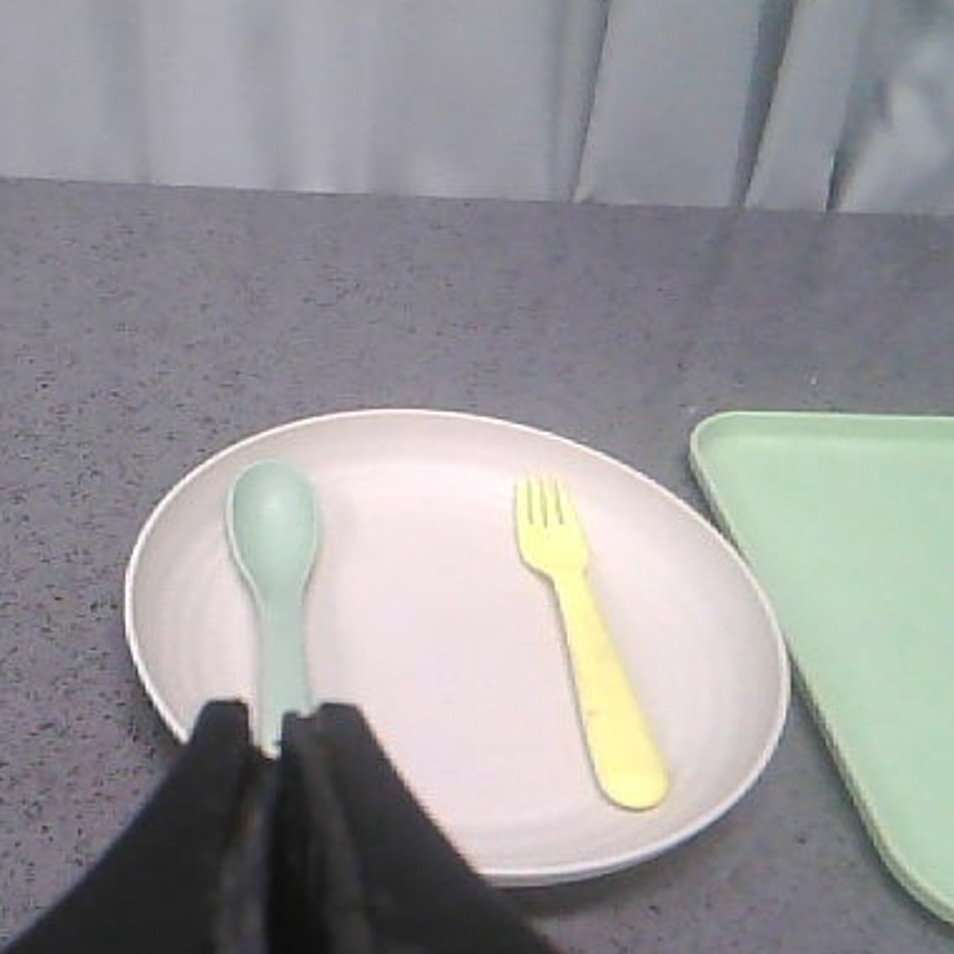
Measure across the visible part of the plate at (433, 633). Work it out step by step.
True size ≈ 22.3 cm
Opposite edges: (170, 492), (762, 767)
Size in the image = √((762 − 170)² + (767 − 492)²) = 653 px
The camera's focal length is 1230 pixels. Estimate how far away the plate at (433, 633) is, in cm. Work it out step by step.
Depth = focal length × true size ÷ size in the image = 1230 × 22.3 ÷ 653 = 42.0 cm
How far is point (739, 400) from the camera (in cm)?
59.2
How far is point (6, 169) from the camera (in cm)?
73.8
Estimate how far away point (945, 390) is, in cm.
61.0
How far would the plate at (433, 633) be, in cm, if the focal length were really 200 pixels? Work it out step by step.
Depth = focal length × true size ÷ size in the image = 200 × 22.3 ÷ 653 = 6.8 cm
